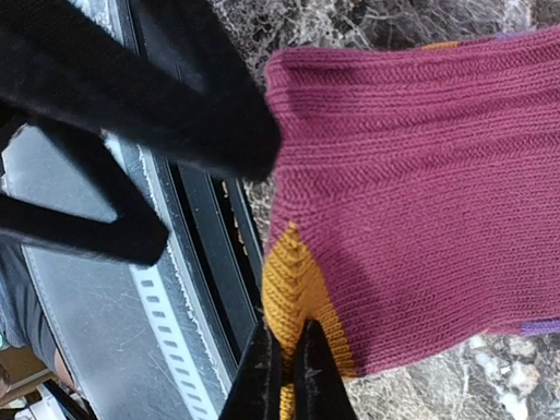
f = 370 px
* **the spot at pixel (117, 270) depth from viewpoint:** 9.9 in
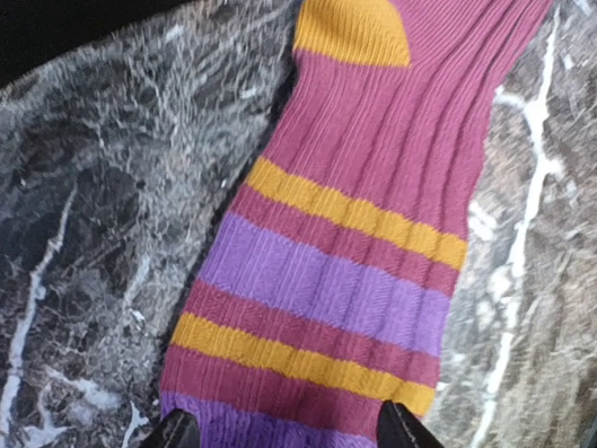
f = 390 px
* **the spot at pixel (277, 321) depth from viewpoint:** 4.4 in
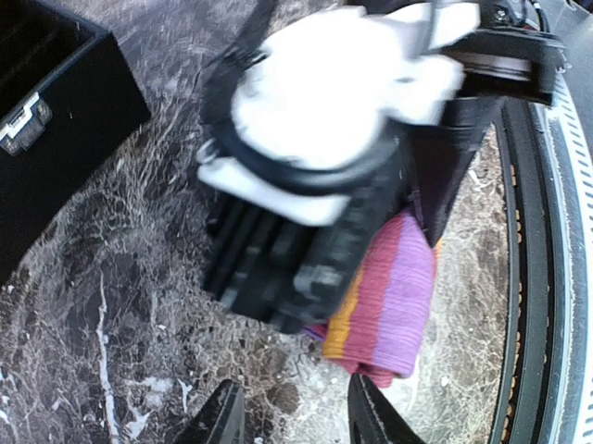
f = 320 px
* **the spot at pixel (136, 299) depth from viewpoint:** 6.1 in
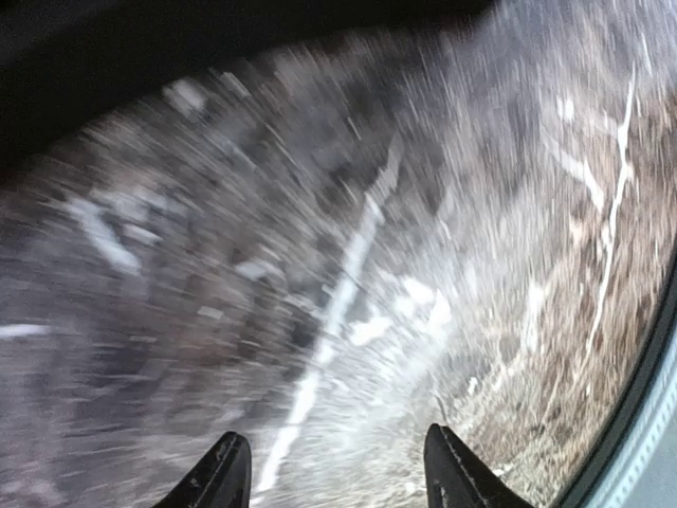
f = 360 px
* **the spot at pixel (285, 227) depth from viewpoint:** 5.9 in
